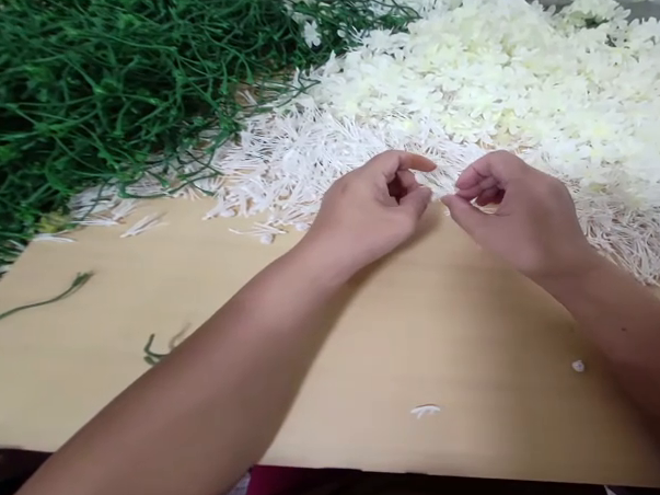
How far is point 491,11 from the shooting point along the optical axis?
0.285m

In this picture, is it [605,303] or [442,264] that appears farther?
[442,264]

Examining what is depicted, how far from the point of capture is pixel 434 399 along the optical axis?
223mm

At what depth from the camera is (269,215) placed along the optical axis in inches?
11.87

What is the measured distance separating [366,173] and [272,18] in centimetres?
28.8

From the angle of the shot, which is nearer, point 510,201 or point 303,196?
point 510,201

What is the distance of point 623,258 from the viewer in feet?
0.741

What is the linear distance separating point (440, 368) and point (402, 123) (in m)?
0.266

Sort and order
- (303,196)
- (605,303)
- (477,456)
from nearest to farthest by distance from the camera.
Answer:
(605,303)
(477,456)
(303,196)

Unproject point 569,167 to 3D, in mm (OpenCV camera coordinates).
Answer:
(201, -93, 250)

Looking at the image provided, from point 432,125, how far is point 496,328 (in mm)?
233

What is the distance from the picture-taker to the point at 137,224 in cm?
32.4

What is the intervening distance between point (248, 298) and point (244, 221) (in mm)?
117

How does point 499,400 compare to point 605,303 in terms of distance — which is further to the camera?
point 499,400

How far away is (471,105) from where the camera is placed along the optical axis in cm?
28.8

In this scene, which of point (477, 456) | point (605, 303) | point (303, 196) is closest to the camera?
point (605, 303)

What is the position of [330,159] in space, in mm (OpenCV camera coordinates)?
(2, -99, 309)

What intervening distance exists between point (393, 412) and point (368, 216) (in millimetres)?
168

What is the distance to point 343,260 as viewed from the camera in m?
0.210

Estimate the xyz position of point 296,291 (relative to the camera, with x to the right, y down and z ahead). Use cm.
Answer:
(-1.6, 3.2, 20.9)

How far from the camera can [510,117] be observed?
0.963 ft

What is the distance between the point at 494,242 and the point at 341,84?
9.47 inches

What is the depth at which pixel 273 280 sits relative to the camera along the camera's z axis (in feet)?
0.703
